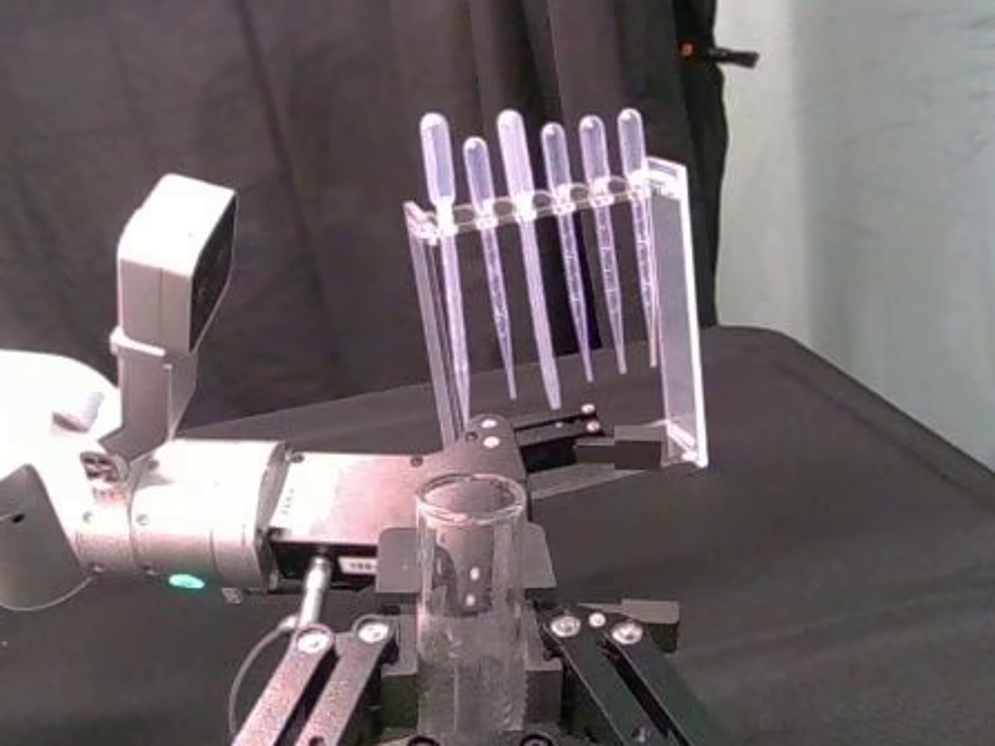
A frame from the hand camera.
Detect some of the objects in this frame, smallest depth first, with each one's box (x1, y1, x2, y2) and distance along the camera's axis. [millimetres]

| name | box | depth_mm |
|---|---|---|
| plastic pipette | [421, 114, 470, 425] | 482 |
| plastic pipette | [463, 138, 516, 401] | 497 |
| plastic pipette | [617, 109, 659, 367] | 516 |
| plastic pipette | [579, 116, 628, 374] | 517 |

